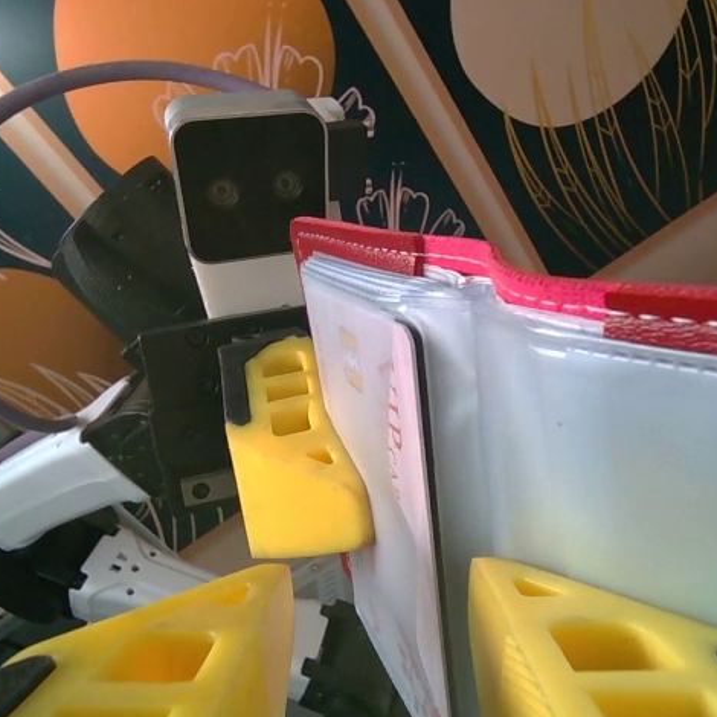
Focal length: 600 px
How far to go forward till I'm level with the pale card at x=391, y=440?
Something like 1.8 cm.

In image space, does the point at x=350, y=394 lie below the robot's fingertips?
No.

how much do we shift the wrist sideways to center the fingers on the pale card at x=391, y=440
Probably 0.2 cm to the right.

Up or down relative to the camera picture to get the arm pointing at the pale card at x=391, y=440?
Direction: up.

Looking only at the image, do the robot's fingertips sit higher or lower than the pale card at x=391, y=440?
The robot's fingertips are lower in the image.

